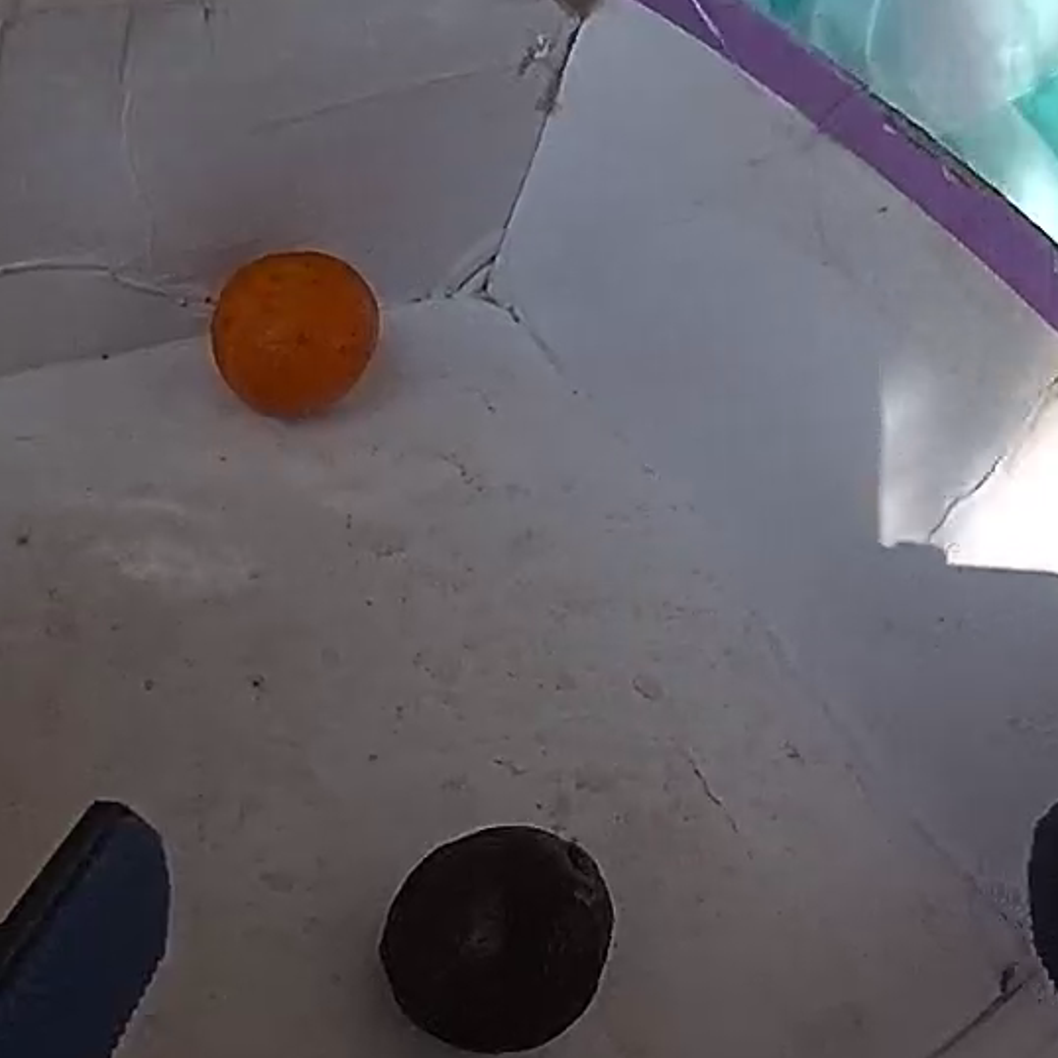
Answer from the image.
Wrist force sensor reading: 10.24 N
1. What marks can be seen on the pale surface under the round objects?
Small dark specks and scuffs
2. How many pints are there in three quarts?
There are six pints in three quarts.
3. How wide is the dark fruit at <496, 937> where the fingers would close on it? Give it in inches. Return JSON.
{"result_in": 1.4}
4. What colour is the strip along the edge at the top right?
The strip at the top right is purple.
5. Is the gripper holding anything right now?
No, the gripper's fingers are open and it isn't holding anything.
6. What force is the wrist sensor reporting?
The wrist sensor is reporting a force of 10.24 N.
